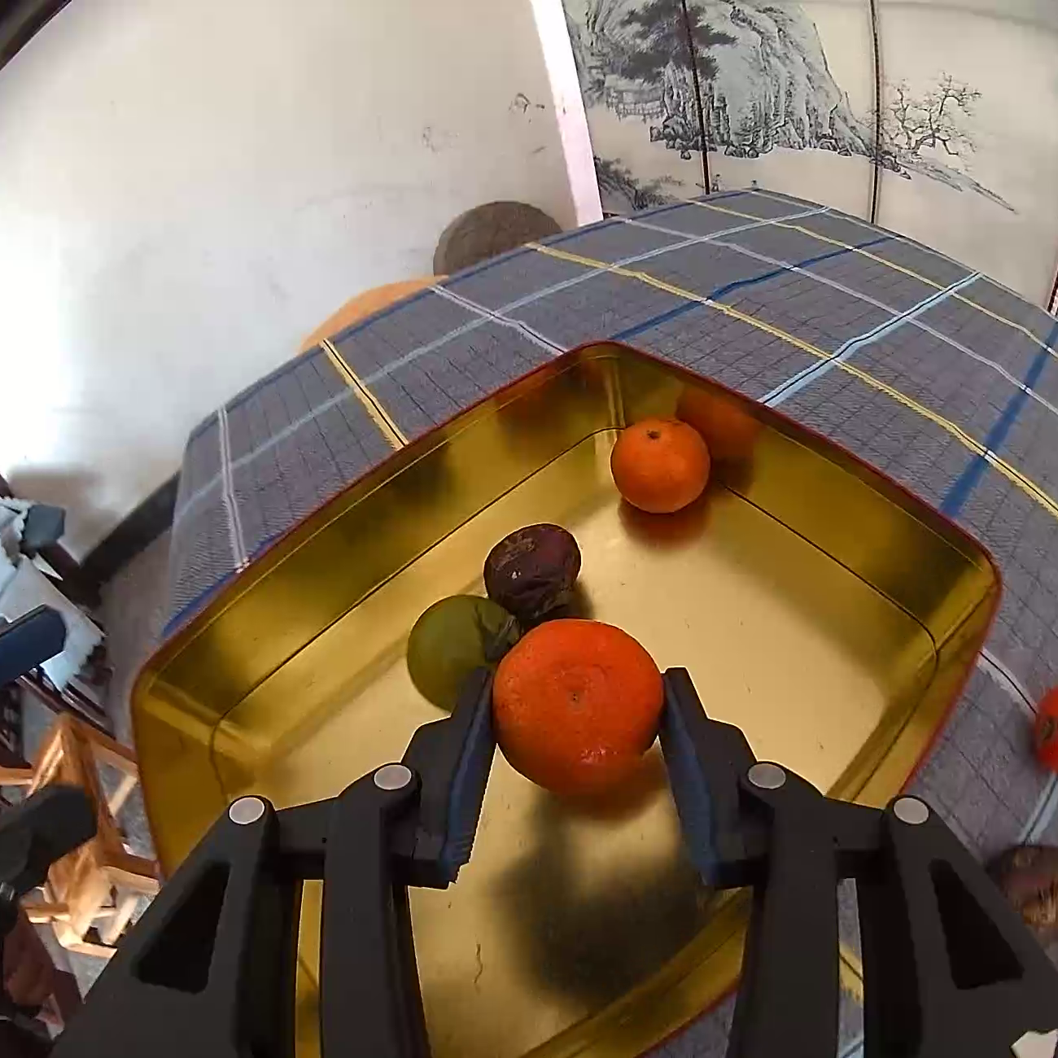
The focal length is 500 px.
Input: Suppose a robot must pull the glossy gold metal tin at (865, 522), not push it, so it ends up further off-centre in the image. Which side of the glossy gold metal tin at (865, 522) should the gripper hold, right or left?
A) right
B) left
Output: A)
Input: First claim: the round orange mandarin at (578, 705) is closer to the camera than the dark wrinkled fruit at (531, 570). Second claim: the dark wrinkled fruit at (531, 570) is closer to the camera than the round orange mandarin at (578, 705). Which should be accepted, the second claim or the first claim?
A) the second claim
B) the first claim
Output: B)
